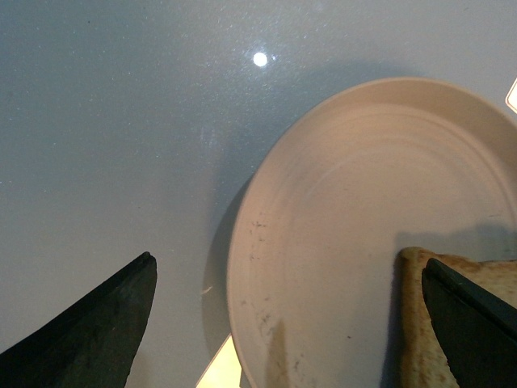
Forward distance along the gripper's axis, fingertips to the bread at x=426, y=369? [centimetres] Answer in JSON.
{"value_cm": 2.5}
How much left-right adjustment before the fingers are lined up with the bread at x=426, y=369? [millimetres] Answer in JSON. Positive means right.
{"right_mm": 82}
